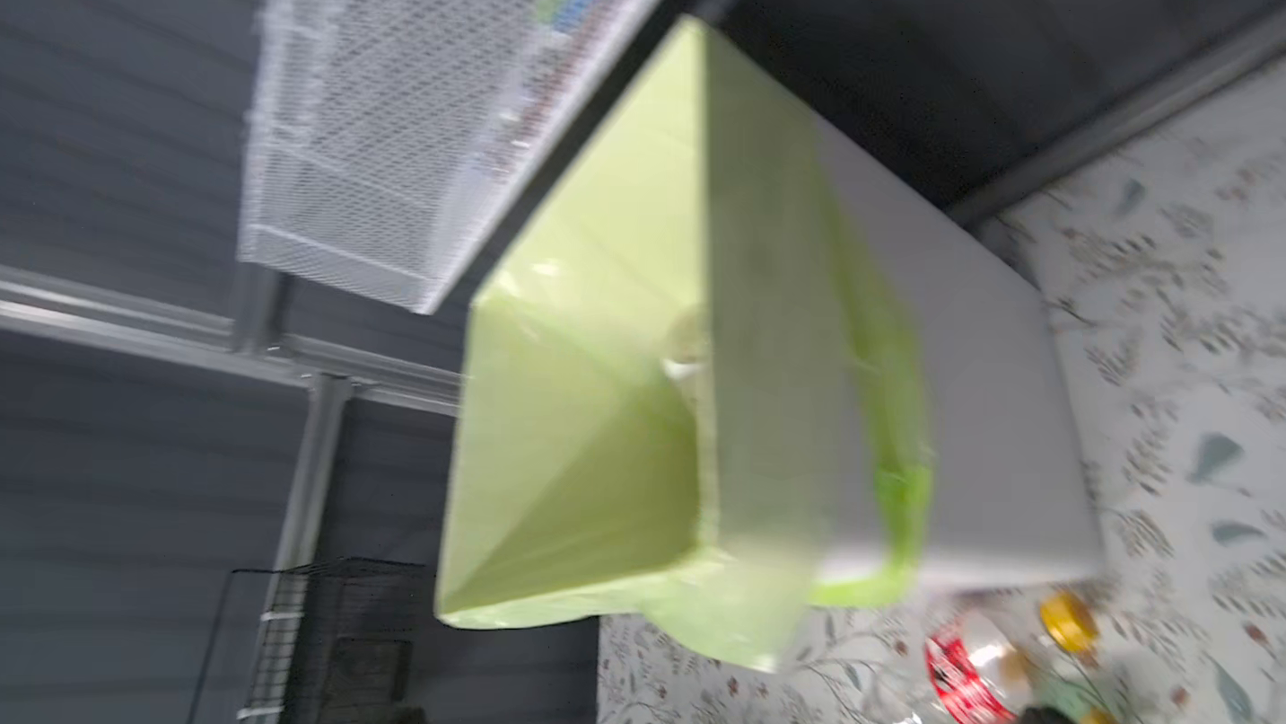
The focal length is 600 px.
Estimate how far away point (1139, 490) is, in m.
0.37
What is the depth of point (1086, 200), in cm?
42.4
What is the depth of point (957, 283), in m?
0.34
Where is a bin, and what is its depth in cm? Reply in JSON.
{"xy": [965, 392], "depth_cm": 30.5}
